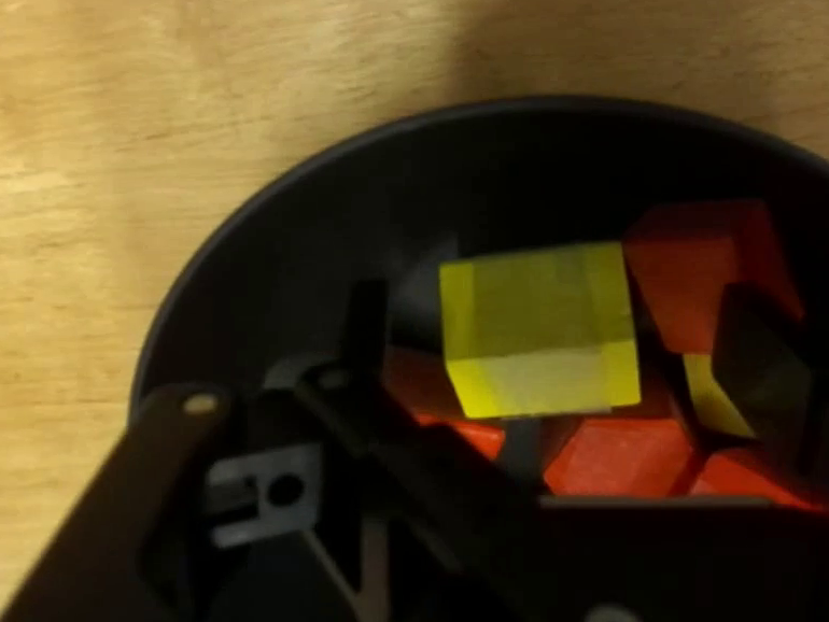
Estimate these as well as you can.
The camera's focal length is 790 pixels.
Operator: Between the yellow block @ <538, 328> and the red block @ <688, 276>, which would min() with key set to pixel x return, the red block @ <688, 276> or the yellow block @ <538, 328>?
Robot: The yellow block.
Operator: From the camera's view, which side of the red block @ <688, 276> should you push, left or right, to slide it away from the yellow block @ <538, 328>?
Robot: Left.
